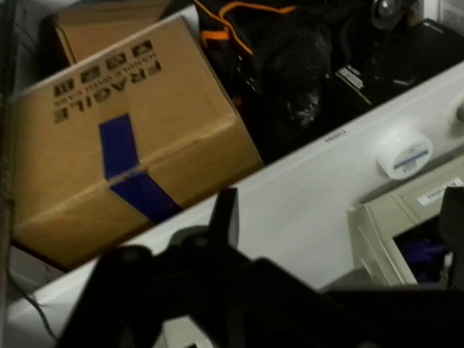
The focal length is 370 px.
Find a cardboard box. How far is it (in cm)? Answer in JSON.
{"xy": [79, 156], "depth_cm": 50.6}
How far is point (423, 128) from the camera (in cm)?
46.5
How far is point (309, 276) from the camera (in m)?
0.60
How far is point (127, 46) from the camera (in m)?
0.64
